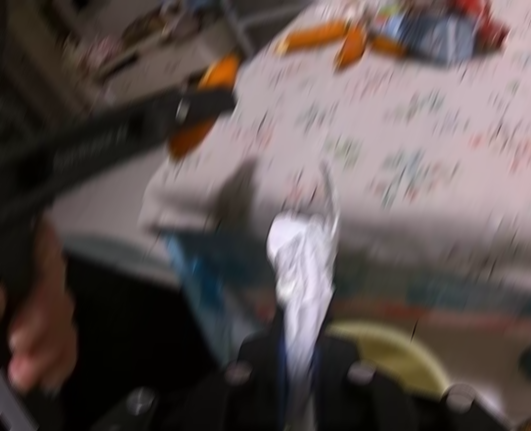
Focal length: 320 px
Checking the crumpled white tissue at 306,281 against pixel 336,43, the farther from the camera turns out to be pixel 336,43.
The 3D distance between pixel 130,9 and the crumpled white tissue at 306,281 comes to 2.55 m.
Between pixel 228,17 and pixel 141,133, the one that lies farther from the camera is pixel 228,17.
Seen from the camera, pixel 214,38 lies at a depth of 1.50 m.
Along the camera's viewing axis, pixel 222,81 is 0.16 m out.
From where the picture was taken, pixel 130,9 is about 1.82 m away.
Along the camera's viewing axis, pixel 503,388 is 0.34 m out.
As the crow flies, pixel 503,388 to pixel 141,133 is 0.58 m.
